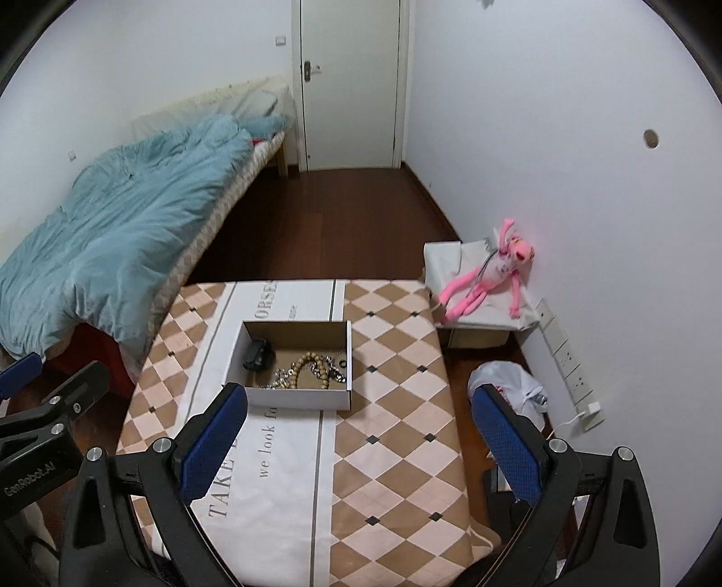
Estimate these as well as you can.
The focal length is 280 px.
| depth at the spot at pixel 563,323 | 65.6 cm. |
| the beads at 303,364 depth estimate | 44.4 cm. |
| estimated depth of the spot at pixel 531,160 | 68.7 cm. |
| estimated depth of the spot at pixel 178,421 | 35.8 cm. |
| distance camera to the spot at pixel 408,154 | 213.3 cm. |
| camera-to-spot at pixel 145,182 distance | 94.6 cm. |
